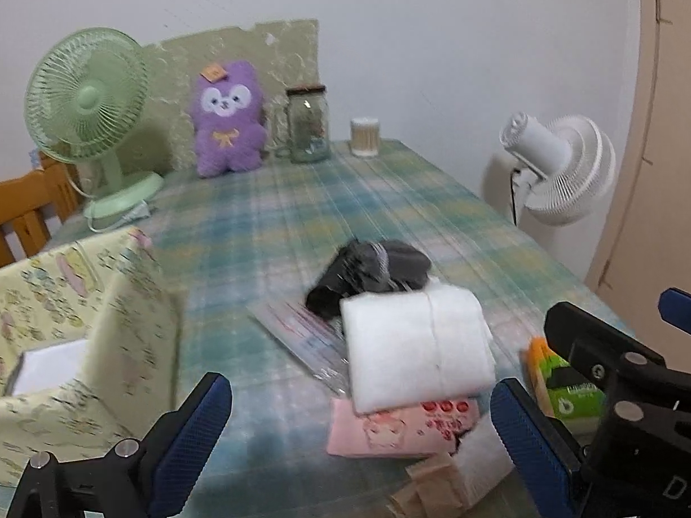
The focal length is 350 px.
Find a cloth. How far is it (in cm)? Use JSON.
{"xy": [416, 345], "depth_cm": 19.8}
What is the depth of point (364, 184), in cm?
50.8
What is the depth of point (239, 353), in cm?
24.9
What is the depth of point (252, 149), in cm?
57.5
